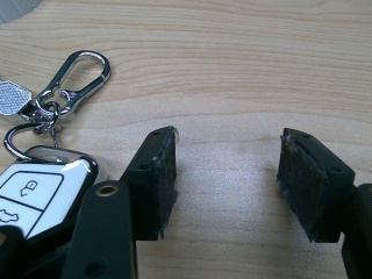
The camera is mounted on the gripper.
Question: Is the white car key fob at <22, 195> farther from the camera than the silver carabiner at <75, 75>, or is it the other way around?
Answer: silver carabiner

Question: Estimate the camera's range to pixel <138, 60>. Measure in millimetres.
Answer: 147

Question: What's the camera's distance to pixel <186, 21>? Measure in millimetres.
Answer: 163

